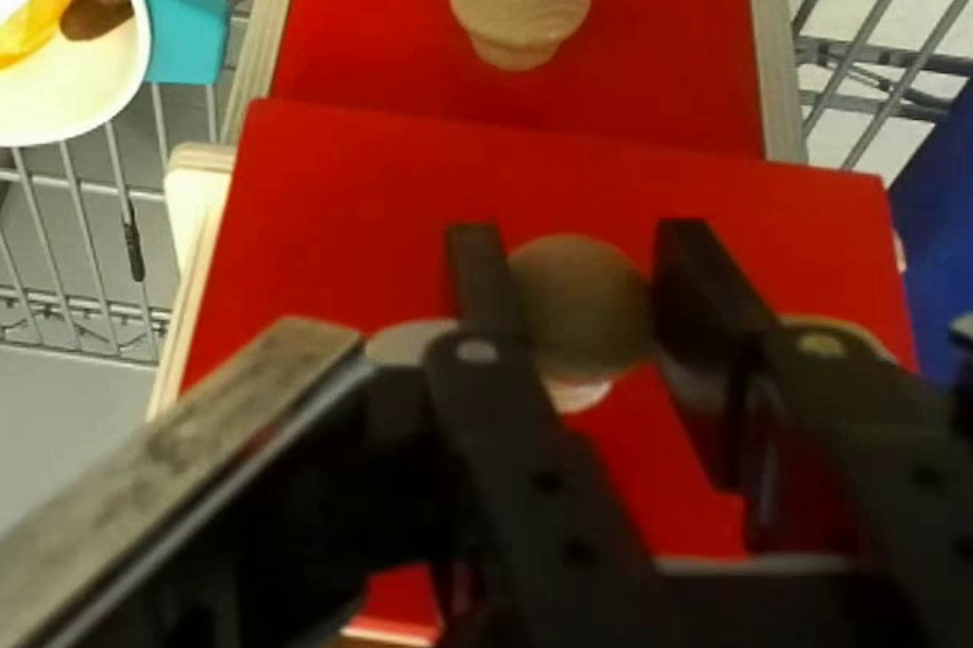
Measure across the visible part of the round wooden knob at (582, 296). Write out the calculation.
True span ≈ 2.3 cm
Edges: (571, 234), (601, 398)
Span in pixels = √((601 − 571)² + (398 − 234)²) = 167 px
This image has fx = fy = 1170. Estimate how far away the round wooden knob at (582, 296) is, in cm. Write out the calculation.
Distance = focal length × true span ÷ span in pixels = 1170 × 2.3 ÷ 167 = 16.1 cm
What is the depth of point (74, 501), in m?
0.10
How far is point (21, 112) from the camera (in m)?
0.34
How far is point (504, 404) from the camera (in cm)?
11.4
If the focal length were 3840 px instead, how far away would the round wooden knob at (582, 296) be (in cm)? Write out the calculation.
Distance = focal length × true span ÷ span in pixels = 3840 × 2.3 ÷ 167 = 52.9 cm
